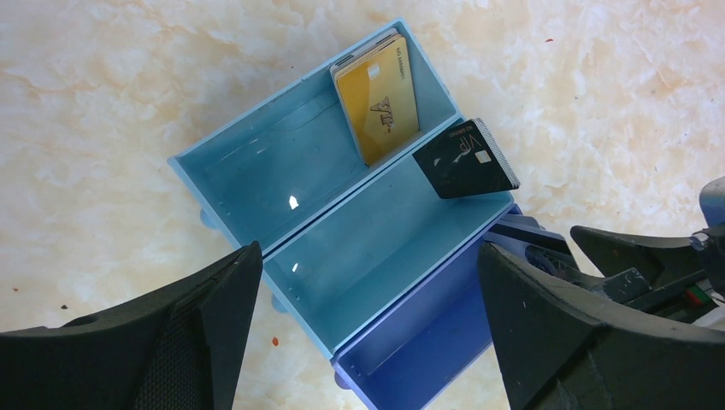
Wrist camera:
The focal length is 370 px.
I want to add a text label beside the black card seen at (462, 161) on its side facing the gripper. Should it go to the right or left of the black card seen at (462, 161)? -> left
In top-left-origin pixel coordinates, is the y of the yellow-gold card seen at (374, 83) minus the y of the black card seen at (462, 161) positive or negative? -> negative
